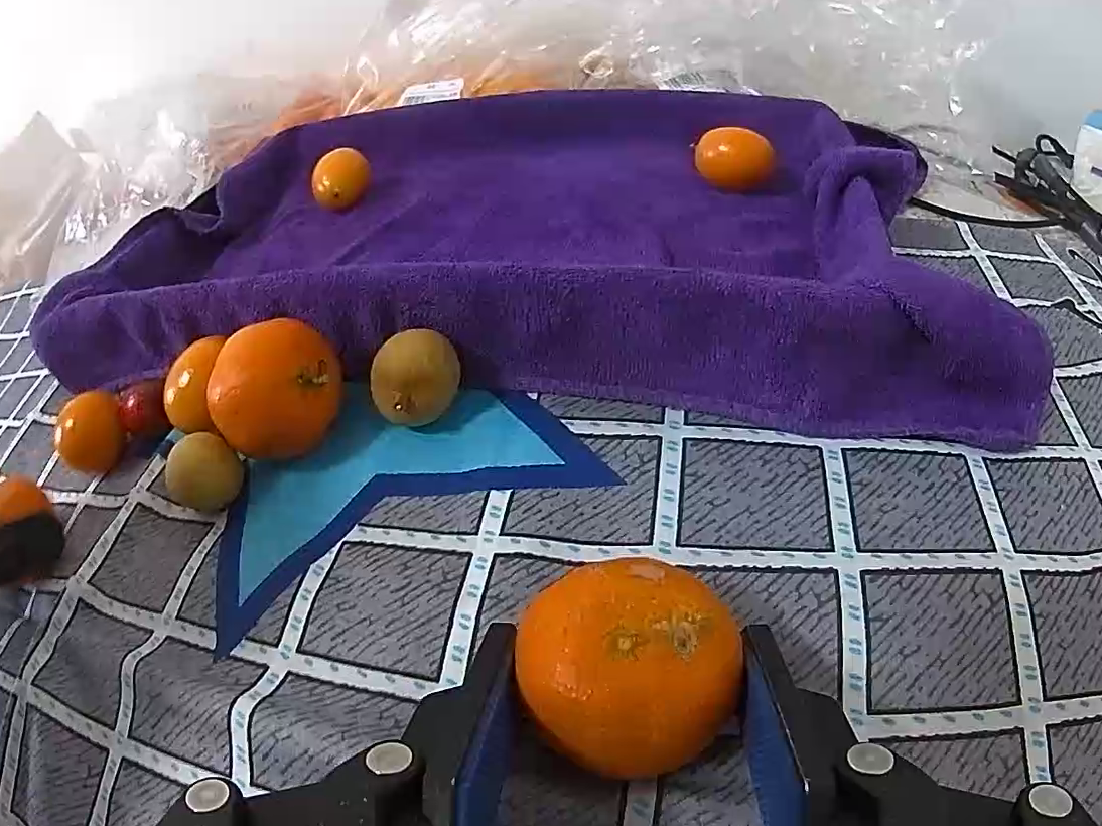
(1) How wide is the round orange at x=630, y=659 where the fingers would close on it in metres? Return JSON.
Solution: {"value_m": 0.039}
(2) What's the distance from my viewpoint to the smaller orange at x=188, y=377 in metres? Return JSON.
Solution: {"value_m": 0.159}
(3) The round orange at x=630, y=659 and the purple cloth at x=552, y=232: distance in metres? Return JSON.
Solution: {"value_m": 0.194}
